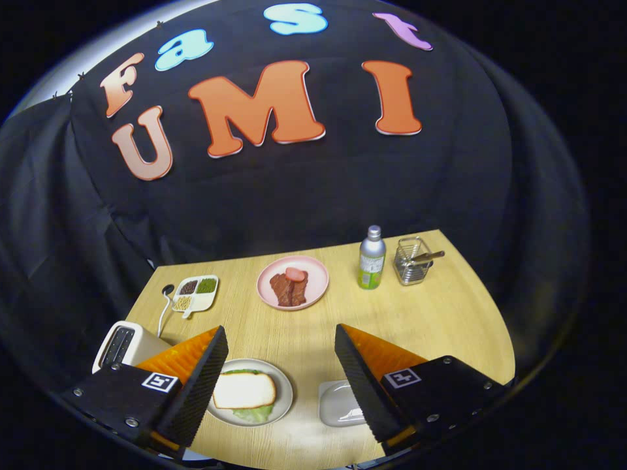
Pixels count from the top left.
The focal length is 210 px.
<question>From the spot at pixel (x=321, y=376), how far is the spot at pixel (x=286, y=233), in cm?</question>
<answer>The estimated distance from the spot at pixel (x=286, y=233) to the spot at pixel (x=321, y=376) is 57.7 cm.</answer>
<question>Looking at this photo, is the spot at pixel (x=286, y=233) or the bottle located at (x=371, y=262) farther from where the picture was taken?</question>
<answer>From the camera's viewpoint, the farther of the spot at pixel (x=286, y=233) and the bottle located at (x=371, y=262) is the spot at pixel (x=286, y=233).</answer>
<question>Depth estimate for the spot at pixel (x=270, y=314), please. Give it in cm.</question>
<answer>Seen from the camera, the spot at pixel (x=270, y=314) lies at a depth of 51.5 cm.</answer>
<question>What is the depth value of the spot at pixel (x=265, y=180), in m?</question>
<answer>The distance between the lens and the spot at pixel (x=265, y=180) is 0.669 m.</answer>
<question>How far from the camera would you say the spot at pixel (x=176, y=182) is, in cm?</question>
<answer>The spot at pixel (x=176, y=182) sits 66.6 cm from the camera.</answer>
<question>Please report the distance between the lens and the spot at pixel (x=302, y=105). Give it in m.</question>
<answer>The spot at pixel (x=302, y=105) sits 0.507 m from the camera.</answer>
